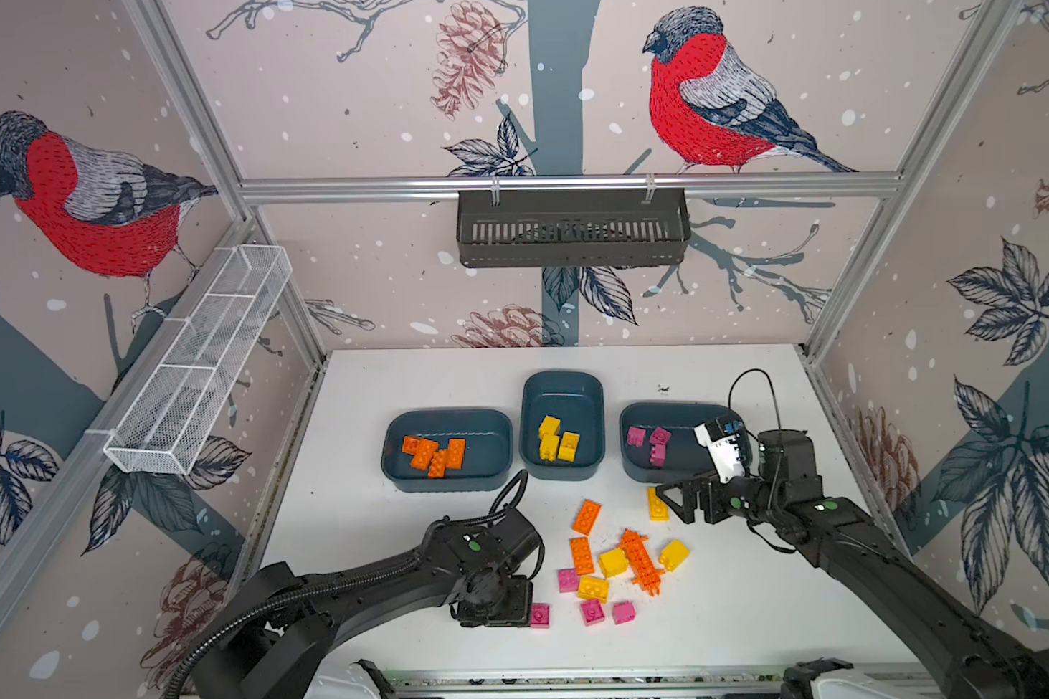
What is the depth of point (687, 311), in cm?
121.9
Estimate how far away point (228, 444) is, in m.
0.959
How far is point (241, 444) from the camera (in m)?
0.992
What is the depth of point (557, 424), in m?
1.084
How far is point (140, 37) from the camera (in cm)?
76.3
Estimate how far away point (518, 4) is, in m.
0.786
